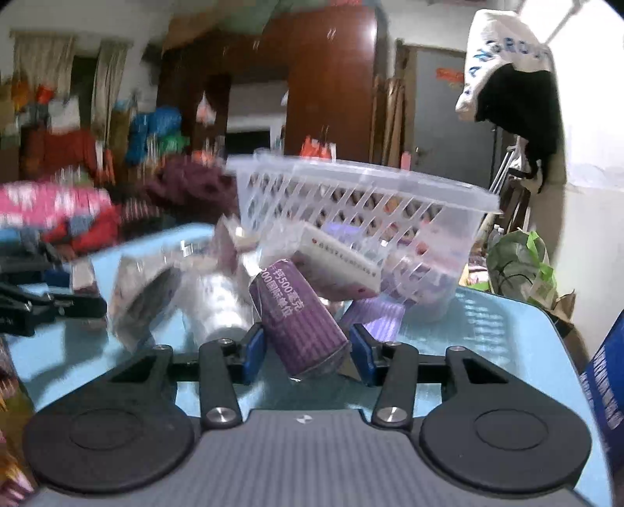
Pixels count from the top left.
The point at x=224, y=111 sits 10.0 feet from the camera.
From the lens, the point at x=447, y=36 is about 6.5 feet away.
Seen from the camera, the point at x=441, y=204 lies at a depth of 0.7 feet.
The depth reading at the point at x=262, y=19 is 6.9 feet.
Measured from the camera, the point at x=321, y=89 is 7.2 feet away.
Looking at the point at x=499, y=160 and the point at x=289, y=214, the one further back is the point at x=499, y=160.
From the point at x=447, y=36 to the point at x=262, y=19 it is 6.0 feet.
